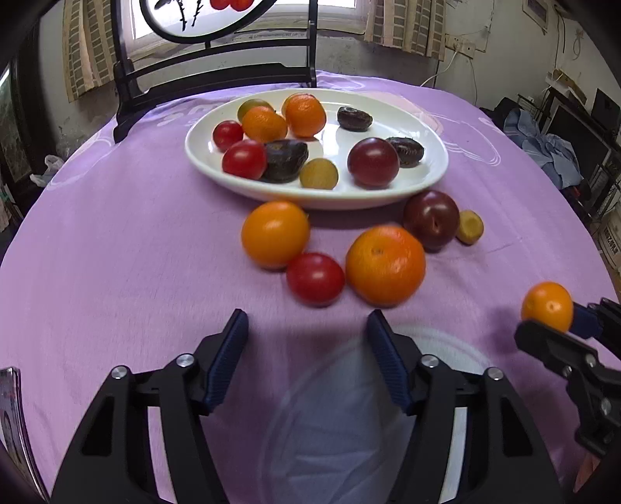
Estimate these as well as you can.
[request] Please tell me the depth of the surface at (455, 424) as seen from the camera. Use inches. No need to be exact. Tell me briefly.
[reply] It's about 3 inches away.
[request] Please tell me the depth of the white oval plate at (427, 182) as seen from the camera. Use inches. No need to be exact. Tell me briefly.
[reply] It's about 6 inches away.
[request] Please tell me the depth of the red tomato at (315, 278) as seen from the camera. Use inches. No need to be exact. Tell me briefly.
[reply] It's about 5 inches away.
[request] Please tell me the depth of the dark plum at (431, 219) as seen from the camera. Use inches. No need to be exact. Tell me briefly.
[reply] It's about 5 inches away.
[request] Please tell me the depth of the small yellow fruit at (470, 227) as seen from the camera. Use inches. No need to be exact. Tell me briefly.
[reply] It's about 6 inches away.
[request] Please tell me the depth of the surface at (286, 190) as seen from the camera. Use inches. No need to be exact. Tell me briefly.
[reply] It's about 5 inches away.
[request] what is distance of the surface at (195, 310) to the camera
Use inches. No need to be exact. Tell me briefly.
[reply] It's 5 inches away.
